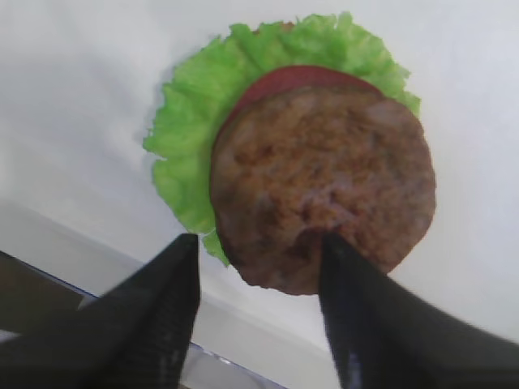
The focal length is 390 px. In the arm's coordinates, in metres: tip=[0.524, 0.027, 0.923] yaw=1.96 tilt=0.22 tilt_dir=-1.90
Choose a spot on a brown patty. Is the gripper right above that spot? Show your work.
Brown patty: at (314, 161)
Spot straight below the gripper: (275, 224)
Offset right in the image ~ 0.014 m
Offset up in the image ~ 0.026 m
Image right, in the arm's axes = (cos(yaw), sin(yaw)) = (cos(1.96), sin(1.96)) = (-0.379, 0.925)
Image up, in the arm's axes = (-sin(yaw), cos(yaw)) = (-0.925, -0.379)
Move = offset right * image right + offset up * image up = 0.014 * (-0.379, 0.925) + 0.026 * (-0.925, -0.379) = (-0.029, 0.003) m
Goal = tip + move = (0.524, 0.027) + (-0.029, 0.003) = (0.495, 0.030) m
Length of the move = sqrt((-0.029)**2 + 0.003**2) = 0.029 m
Lined up (within 0.02 m)? 0.029 >= 0.02, so no
